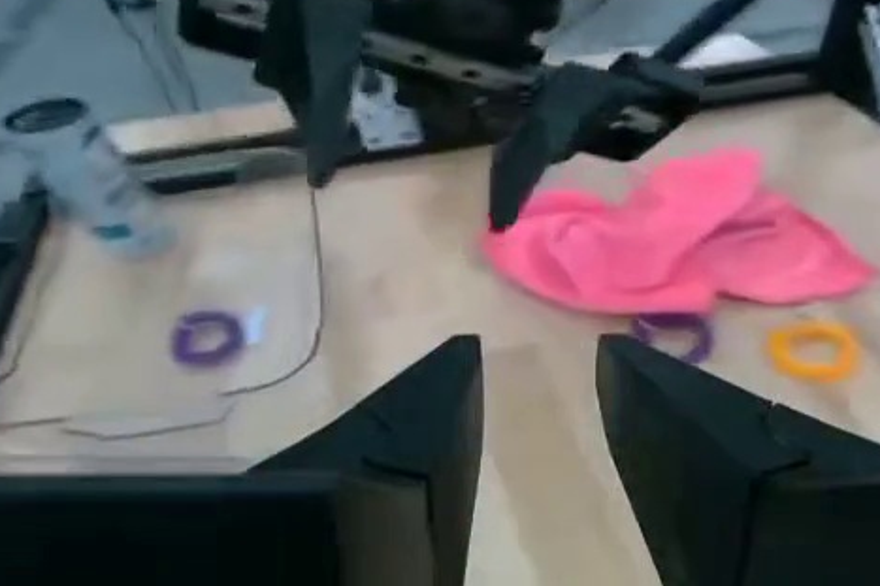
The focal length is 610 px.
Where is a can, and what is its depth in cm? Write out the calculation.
Location: (66, 147)
Opposite edges: (34, 103), (145, 255)
Span in pixels = sqrt((145 - 34)^2 + (255 - 103)^2) = 188 px
Physical span ≈ 13.2 cm
Distance = focal length * physical span / span in pixels = 610 * 13.2 / 188 = 42.8 cm
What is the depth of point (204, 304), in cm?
47.4
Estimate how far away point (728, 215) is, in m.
0.441
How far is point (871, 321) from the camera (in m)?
0.400
